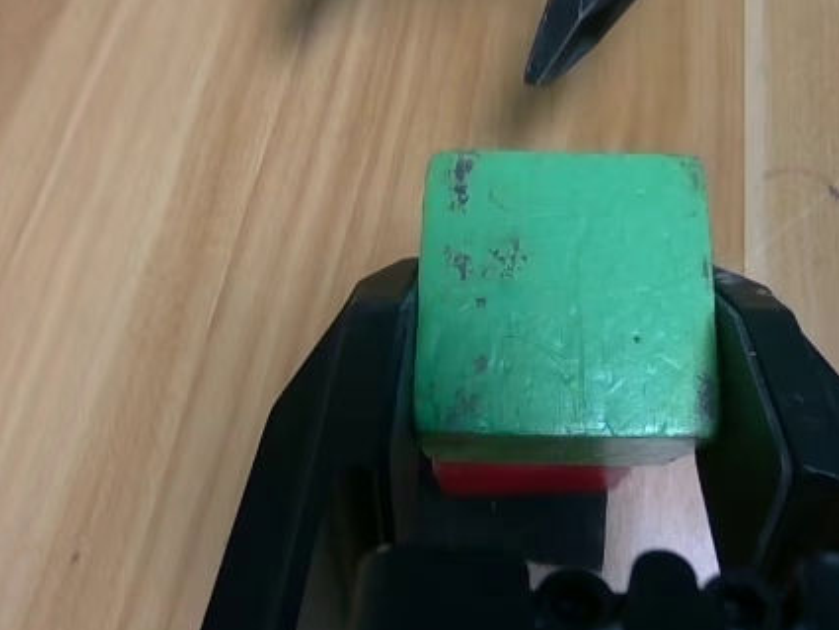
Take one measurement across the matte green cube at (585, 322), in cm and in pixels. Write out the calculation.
Physical size ≈ 3.8 cm
Edges: (417, 322), (715, 322)
Apparent size = 715 − 417 = 298 px
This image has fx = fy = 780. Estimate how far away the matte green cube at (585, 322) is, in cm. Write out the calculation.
Depth = focal length × physical size ÷ apparent size = 780 × 3.8 ÷ 298 = 9.9 cm
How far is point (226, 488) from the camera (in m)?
0.19
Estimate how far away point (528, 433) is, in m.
0.10
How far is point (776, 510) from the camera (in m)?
0.08
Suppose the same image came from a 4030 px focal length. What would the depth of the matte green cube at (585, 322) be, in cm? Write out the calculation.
Depth = focal length × physical size ÷ apparent size = 4030 × 3.8 ÷ 298 = 51.4 cm
